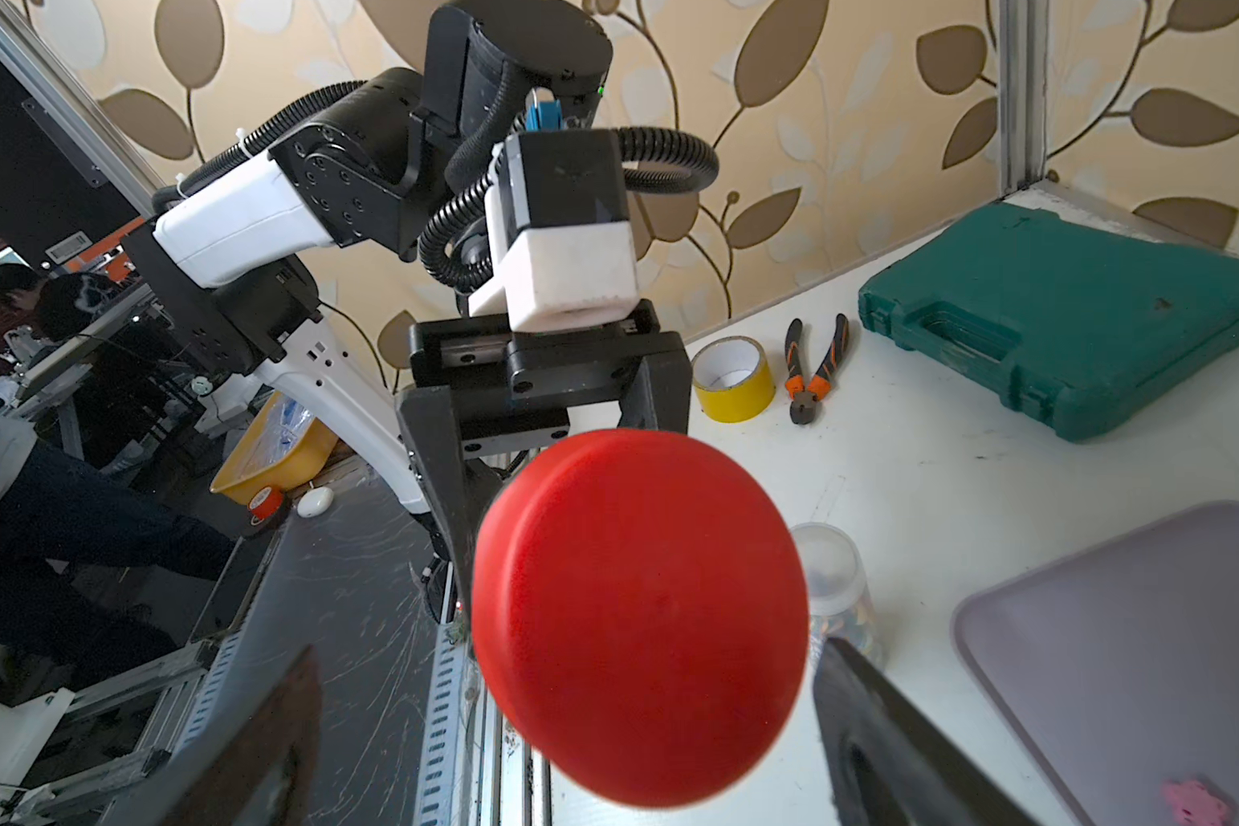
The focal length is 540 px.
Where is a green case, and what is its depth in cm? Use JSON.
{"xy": [1068, 314], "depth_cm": 46.1}
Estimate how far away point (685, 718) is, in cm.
9.1
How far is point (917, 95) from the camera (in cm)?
67.0
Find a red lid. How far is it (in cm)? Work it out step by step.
Pixel: (640, 602)
Edge pixels: (471, 607), (806, 629)
Apparent size = √((806 − 471)² + (629 − 607)²) = 336 px
Physical size ≈ 6.0 cm
Depth = focal length × physical size ÷ apparent size = 540 × 6.0 ÷ 336 = 9.6 cm
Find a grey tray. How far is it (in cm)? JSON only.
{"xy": [1138, 655], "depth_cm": 33.6}
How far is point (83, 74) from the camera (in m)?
0.640
